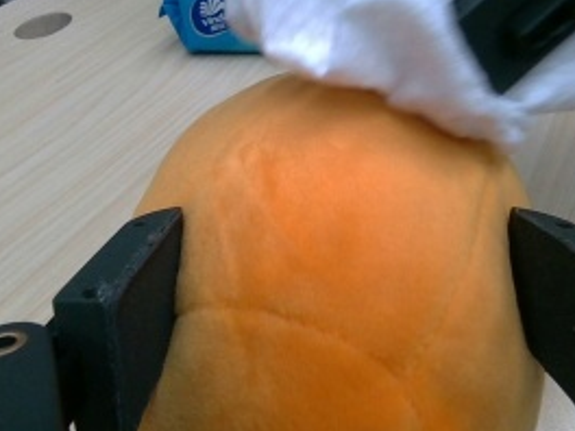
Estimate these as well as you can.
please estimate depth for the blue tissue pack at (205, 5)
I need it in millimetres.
308
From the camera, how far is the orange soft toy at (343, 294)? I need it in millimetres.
73
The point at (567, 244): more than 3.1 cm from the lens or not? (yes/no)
yes
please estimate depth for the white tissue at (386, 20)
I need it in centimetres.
8.1
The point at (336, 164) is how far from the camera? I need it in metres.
0.084
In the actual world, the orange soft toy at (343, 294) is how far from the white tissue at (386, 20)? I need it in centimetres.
4.8
